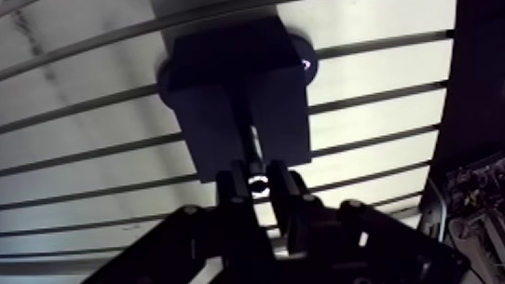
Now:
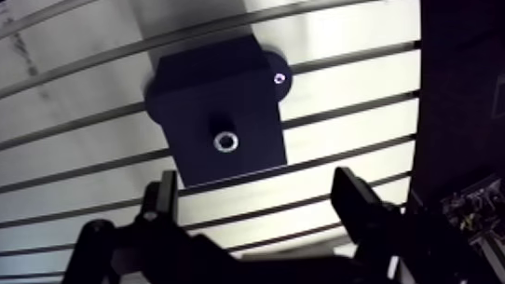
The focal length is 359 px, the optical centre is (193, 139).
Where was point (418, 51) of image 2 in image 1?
[451, 41]
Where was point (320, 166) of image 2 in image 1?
[340, 153]
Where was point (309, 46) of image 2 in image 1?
[338, 30]
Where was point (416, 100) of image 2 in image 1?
[444, 90]
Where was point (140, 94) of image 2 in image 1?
[152, 76]
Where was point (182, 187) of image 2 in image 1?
[192, 172]
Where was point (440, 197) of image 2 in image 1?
[446, 171]
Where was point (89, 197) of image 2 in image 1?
[98, 180]
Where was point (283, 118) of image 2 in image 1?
[310, 103]
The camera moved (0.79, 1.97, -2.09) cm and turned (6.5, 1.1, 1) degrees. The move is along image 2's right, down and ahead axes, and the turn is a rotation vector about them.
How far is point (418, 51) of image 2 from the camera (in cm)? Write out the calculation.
Same point in image 1: (451, 41)
Lens distortion: too large to triangulate
Depth by eye ≈ 26.4 cm
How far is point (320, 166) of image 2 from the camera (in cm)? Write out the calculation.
Same point in image 1: (340, 153)
Lens distortion: too large to triangulate
Depth by eye ≈ 33.2 cm
